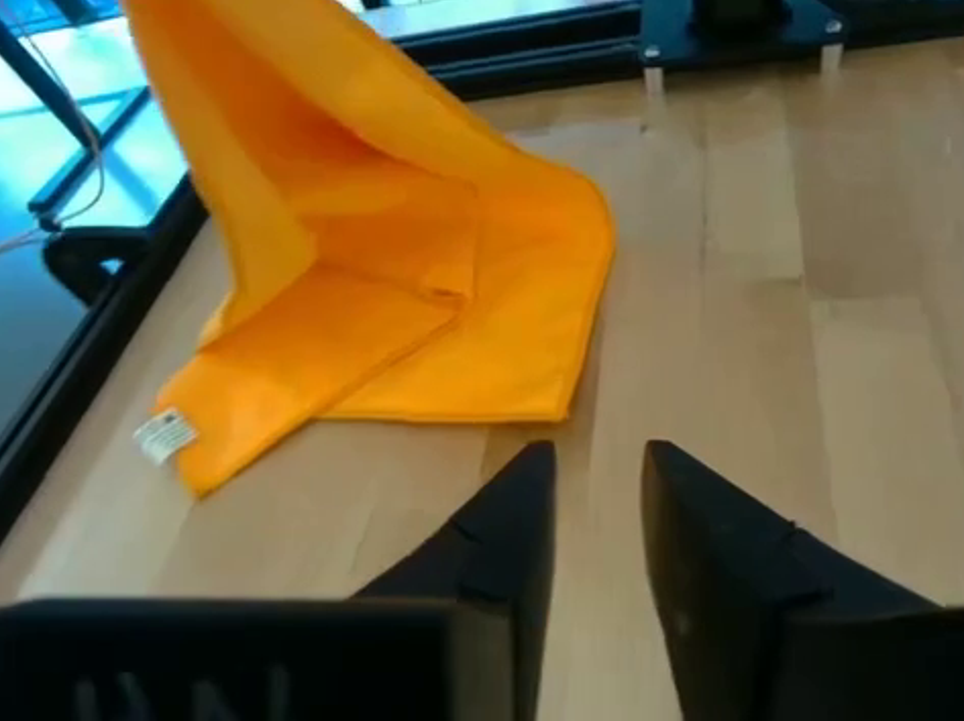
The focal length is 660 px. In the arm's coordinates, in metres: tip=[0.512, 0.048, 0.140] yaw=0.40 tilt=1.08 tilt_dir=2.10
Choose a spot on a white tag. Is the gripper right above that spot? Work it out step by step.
White tag: at (164, 434)
Going straight down, the gripper lands at: (675, 698)
Gap right in the picture ≈ -0.230 m
Gap up in the picture ≈ 0.123 m
Picture right, in the arm's axes = (cos(yaw), sin(yaw)) = (cos(0.40), sin(0.40)) = (0.921, 0.389)
Picture up, in the arm's axes = (-sin(yaw), cos(yaw)) = (-0.389, 0.921)
Move = gap right * picture right + gap up * picture up = -0.230 * (0.921, 0.389) + 0.123 * (-0.389, 0.921) = (-0.260, 0.024) m
Target = tip + move = (0.512, 0.048) + (-0.260, 0.024) = (0.252, 0.072) m
Distance to move = sqrt((-0.260)^2 + 0.024^2) = 0.261 m
Lined up (within 0.02 m)? 0.261 >= 0.02, so no
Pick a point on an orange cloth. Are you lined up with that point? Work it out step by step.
Orange cloth: at (418, 239)
Going straight down, the gripper lands at: (675, 698)
Gap right in the picture ≈ -0.110 m
Gap up in the picture ≈ 0.231 m
Picture right, in the arm's axes = (cos(yaw), sin(yaw)) = (cos(0.40), sin(0.40)) = (0.921, 0.389)
Picture up, in the arm's axes = (-sin(yaw), cos(yaw)) = (-0.389, 0.921)
Move = gap right * picture right + gap up * picture up = -0.110 * (0.921, 0.389) + 0.231 * (-0.389, 0.921) = (-0.191, 0.170) m
Target = tip + move = (0.512, 0.048) + (-0.191, 0.170) = (0.321, 0.218) m
Distance to move = sqrt((-0.191)^2 + 0.170^2) = 0.256 m
Lined up (within 0.02 m)? 0.256 >= 0.02, so no
